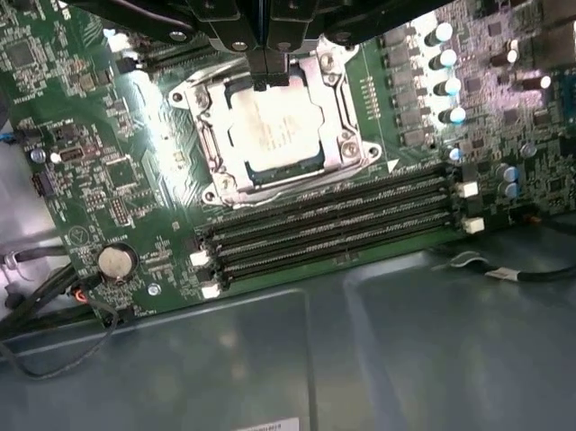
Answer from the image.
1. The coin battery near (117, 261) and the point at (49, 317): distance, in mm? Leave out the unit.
84
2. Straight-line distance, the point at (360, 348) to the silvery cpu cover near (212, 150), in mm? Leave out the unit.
122
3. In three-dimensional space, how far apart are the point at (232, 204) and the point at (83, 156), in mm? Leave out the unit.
83
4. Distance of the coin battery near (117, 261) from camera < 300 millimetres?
yep
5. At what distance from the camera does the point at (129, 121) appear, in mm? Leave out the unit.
195
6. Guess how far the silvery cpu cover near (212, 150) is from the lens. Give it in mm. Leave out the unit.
192
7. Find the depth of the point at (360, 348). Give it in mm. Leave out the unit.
144
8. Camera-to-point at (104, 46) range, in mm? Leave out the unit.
186
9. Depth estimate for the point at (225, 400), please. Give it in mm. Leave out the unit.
134
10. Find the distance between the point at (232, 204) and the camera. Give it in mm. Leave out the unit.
199
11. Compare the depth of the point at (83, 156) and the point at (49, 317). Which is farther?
point at (49, 317)
